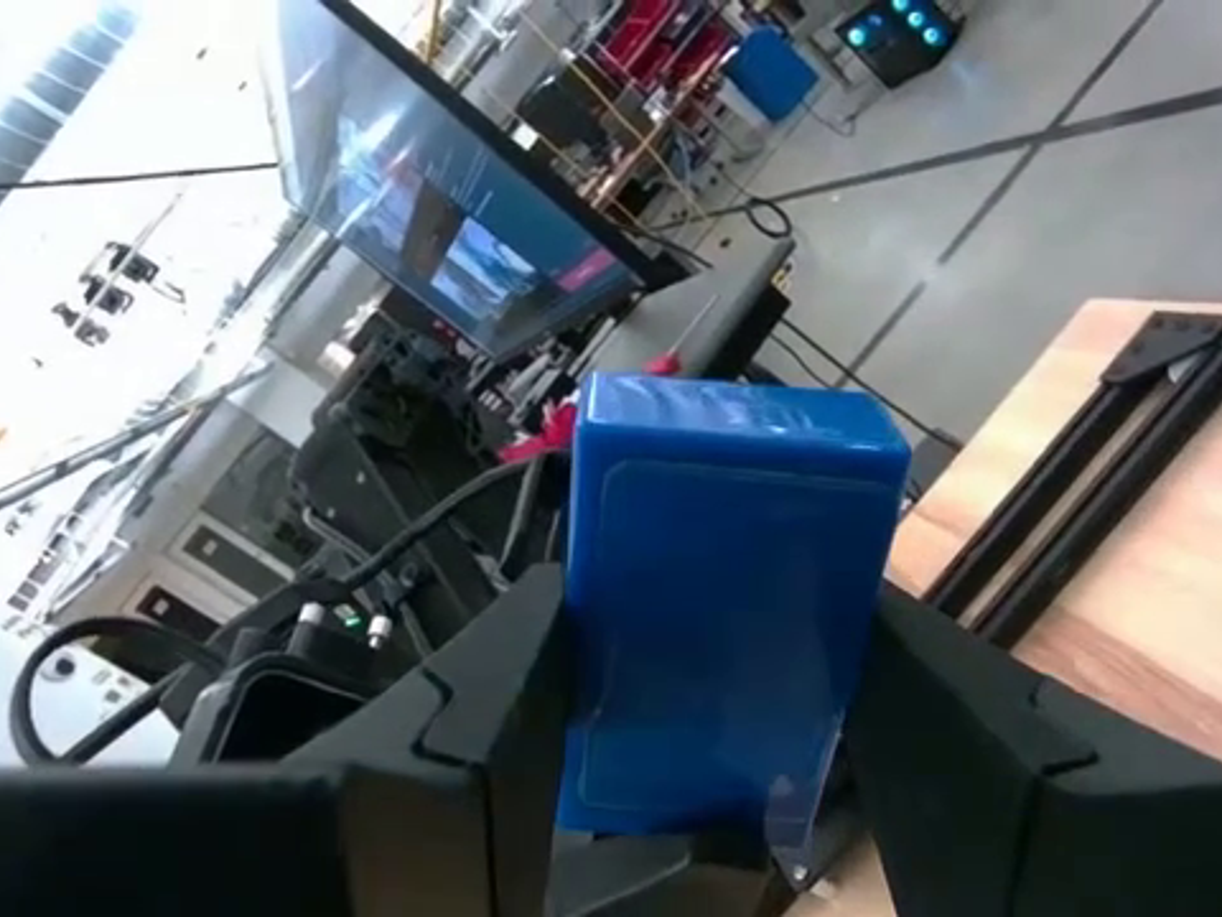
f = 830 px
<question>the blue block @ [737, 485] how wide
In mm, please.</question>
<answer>33</answer>
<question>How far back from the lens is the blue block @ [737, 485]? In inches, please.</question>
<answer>3.4</answer>
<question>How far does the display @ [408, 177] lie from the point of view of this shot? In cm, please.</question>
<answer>85.4</answer>
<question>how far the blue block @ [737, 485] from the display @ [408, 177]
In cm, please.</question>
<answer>85.8</answer>
